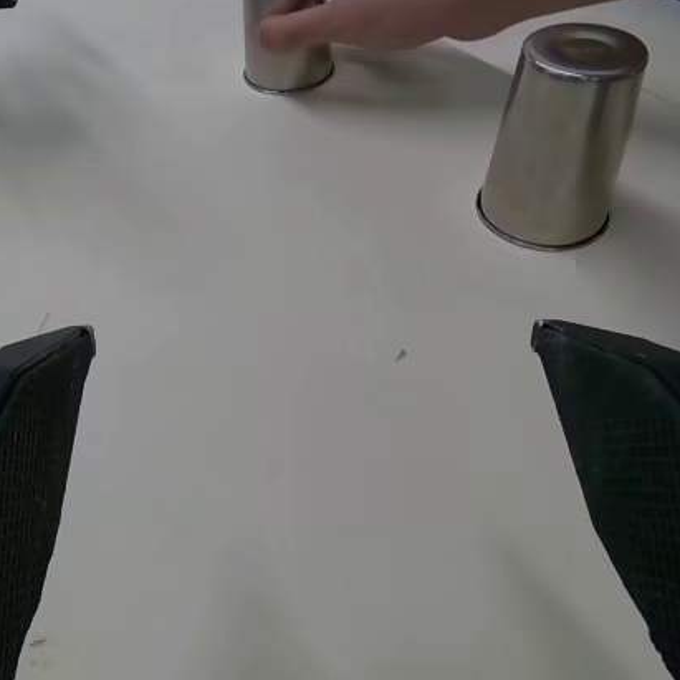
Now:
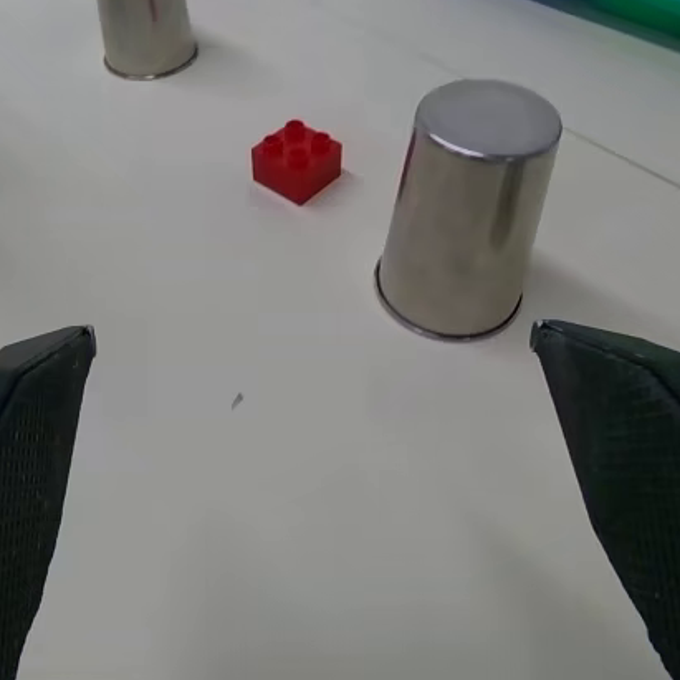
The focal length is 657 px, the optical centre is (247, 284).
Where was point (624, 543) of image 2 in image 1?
on the gripper
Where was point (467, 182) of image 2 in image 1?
moved
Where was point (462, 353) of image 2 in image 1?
hidden
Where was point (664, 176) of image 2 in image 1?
out of view
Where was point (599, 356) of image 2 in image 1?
on the gripper
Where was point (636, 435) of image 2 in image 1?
on the gripper
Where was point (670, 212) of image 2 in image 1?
out of view
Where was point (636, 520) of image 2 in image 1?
on the gripper
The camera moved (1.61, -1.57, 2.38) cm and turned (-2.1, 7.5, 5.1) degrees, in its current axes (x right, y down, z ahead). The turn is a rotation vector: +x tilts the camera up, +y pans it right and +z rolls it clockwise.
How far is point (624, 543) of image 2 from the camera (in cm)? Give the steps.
Match in image 1: it moves with the camera, so can't triangulate
Depth by eye ≈ 7.9 cm
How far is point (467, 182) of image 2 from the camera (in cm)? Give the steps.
Match in image 1: it moved, so can't triangulate
Depth by eye ≈ 21.5 cm
